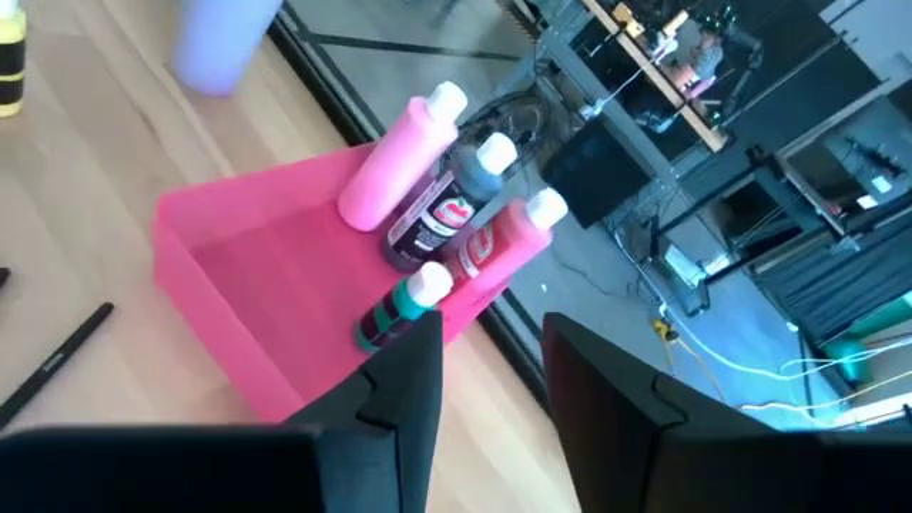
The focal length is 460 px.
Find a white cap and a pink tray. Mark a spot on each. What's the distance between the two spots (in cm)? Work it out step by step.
White cap: at (429, 284), depth ≈ 32.9 cm
Pink tray: at (271, 275), depth ≈ 36.9 cm
Offset in the image plane ≈ 12.9 cm
Depth offset = 36.9 − 32.9 = 4.0 cm
Straight-line distance = √(offset in the image plane² + depth offset²) = √(12.9² + 4.0²) = 13.5 cm
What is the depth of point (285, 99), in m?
0.501
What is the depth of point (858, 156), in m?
2.442
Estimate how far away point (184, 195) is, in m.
0.286
